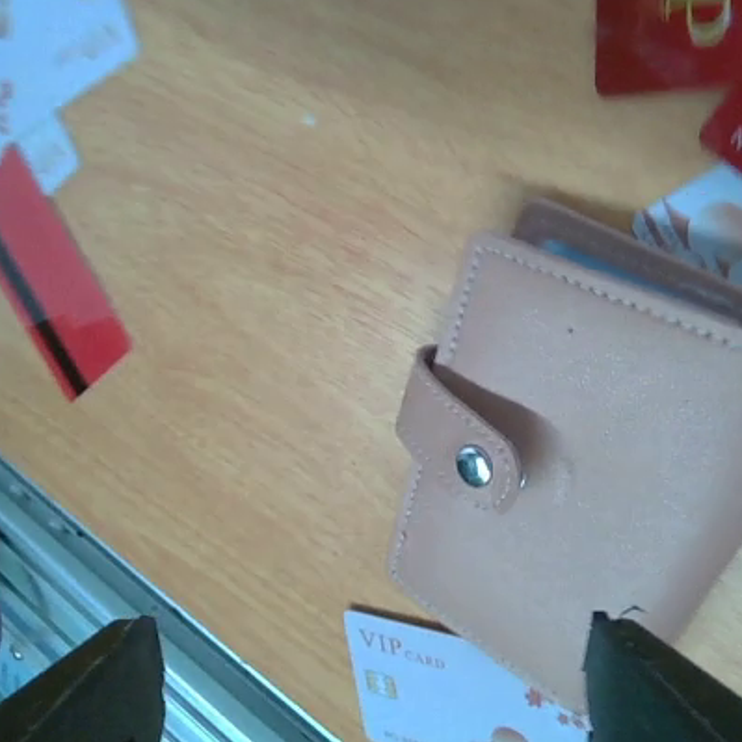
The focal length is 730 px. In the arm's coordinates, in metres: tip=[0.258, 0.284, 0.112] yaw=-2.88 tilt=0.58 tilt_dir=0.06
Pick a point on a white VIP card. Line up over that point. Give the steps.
White VIP card: at (437, 700)
Going straight down, the gripper lands at: (574, 450)
Gap right in the image ≈ -0.041 m
Gap up in the image ≈ -0.104 m
Image right, in the arm's axes = (cos(yaw), sin(yaw)) = (cos(-2.88), sin(-2.88)) = (-0.966, -0.259)
Image up, in the arm's axes = (-sin(yaw), cos(yaw)) = (0.259, -0.966)
Move = gap right × image right + gap up × image up = -0.041 × (-0.966, -0.259) + (-0.104) × (0.259, -0.966) = (0.013, 0.111) m
Goal = tip + move = (0.258, 0.284) + (0.013, 0.111) = (0.271, 0.395) m
Distance to move = √(0.013² + 0.111²) = 0.112 m
Lined up already (within 0.02 m)? 0.112 ≥ 0.02, so no
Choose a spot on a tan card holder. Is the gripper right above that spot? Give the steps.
Tan card holder: at (610, 408)
Going straight down, the gripper lands at: (574, 450)
Gap right in the image ≈ 0.006 m
Gap up in the image ≈ 0.012 m
Image right, in the arm's axes = (cos(yaw), sin(yaw)) = (cos(-2.88), sin(-2.88)) = (-0.966, -0.259)
Image up, in the arm's axes = (-sin(yaw), cos(yaw)) = (0.259, -0.966)
Move = gap right × image right + gap up × image up = 0.006 × (-0.966, -0.259) + 0.012 × (0.259, -0.966) = (-0.003, -0.013) m
Goal = tip + move = (0.258, 0.284) + (-0.003, -0.013) = (0.255, 0.271) m
Distance to move = √((-0.003)² + (-0.013)²) = 0.013 m
Lined up (within 0.02 m)? 0.013 < 0.02, so yes
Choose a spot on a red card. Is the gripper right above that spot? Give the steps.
Red card: at (15, 227)
Going straight down, the gripper lands at: (574, 450)
Gap right in the image ≈ -0.222 m
Gap up in the image ≈ 0.034 m
Image right, in the arm's axes = (cos(yaw), sin(yaw)) = (cos(-2.88), sin(-2.88)) = (-0.966, -0.259)
Image up, in the arm's axes = (-sin(yaw), cos(yaw)) = (0.259, -0.966)
Move = gap right × image right + gap up × image up = -0.222 × (-0.966, -0.259) + 0.034 × (0.259, -0.966) = (0.223, 0.025) m
Goal = tip + move = (0.258, 0.284) + (0.223, 0.025) = (0.481, 0.309) m
Distance to move = √(0.223² + 0.025²) = 0.224 m
Lined up (within 0.02 m)? 0.224 ≥ 0.02, so no
